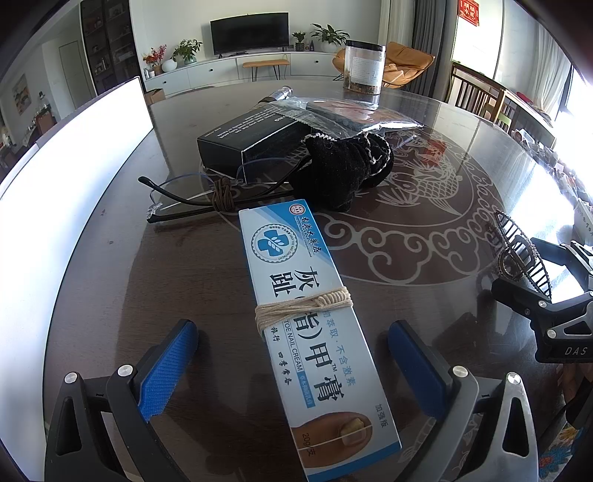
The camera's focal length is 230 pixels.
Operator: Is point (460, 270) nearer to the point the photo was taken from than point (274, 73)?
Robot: Yes.
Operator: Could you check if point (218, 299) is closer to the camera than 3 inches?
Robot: No.
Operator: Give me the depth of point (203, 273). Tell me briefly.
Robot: About 5.4 inches.
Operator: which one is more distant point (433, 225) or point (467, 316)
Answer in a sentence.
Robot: Point (433, 225) is deeper.
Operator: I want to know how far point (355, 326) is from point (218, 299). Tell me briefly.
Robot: Around 3.0 inches.
